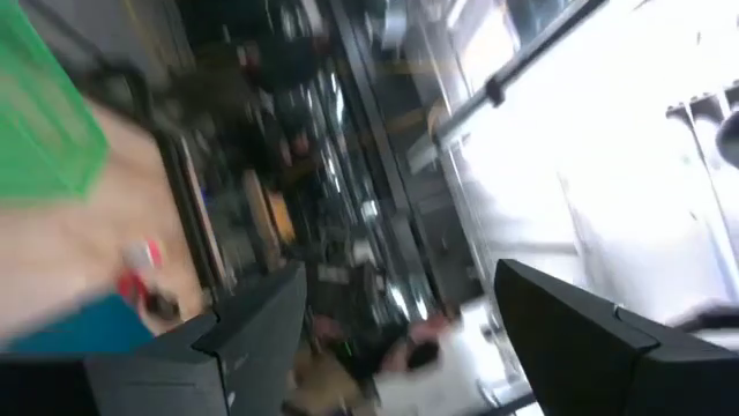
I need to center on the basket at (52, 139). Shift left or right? Compared with the jaws, the basket is off to the left.
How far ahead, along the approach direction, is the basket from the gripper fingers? The approach-axis offset between the TCP and the basket is 275 millimetres.
